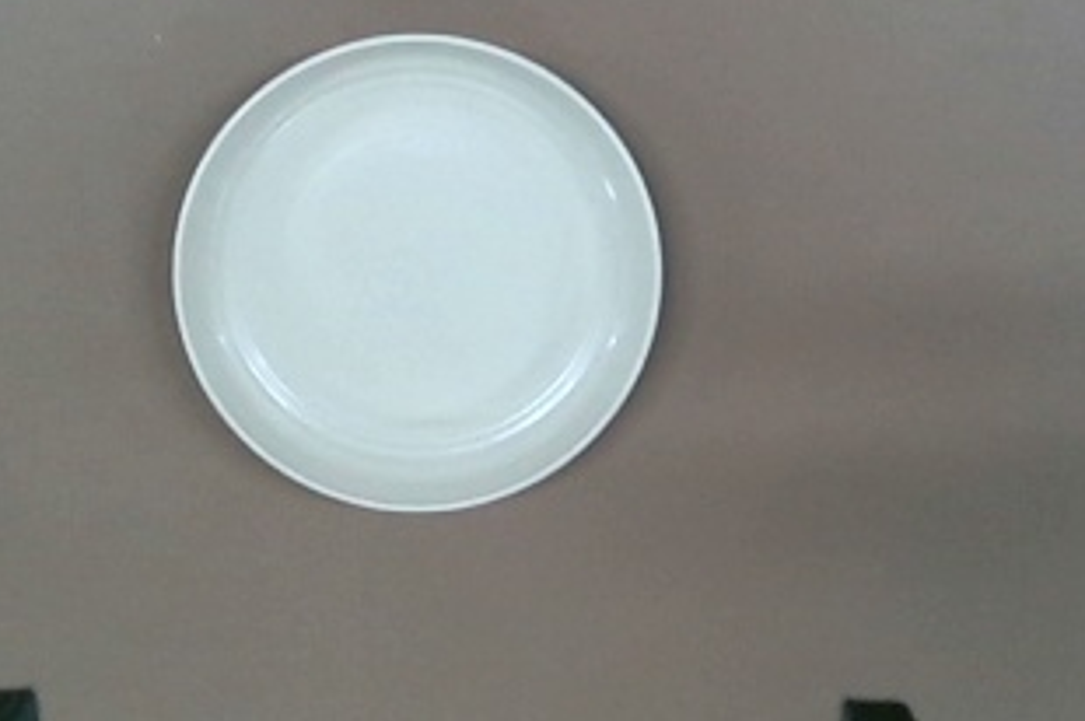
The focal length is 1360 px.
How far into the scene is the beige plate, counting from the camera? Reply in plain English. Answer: About 57.2 centimeters.
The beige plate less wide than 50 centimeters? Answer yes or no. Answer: yes
